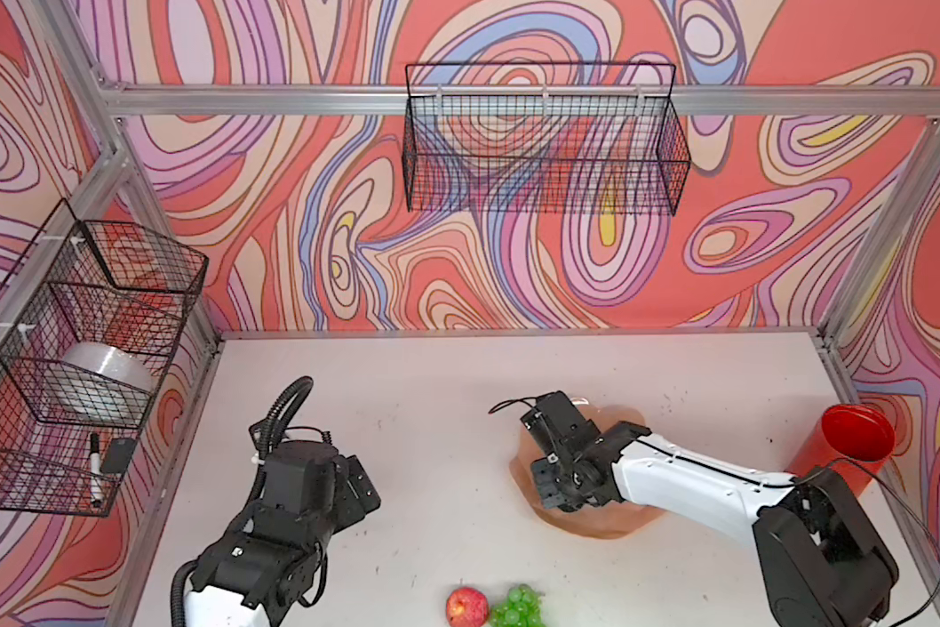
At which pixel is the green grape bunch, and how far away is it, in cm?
(516, 622), 82.4 cm
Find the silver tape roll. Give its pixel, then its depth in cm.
(95, 383), 71.2 cm
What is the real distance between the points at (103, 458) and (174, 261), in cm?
28.5
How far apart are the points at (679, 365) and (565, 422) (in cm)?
53.0
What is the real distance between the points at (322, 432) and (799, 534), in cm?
46.7
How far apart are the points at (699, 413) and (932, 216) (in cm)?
46.4
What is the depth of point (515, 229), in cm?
111.5
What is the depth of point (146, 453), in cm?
105.3
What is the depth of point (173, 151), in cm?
98.6
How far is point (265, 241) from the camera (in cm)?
112.2
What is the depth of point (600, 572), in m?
0.932
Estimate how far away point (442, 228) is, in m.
1.111
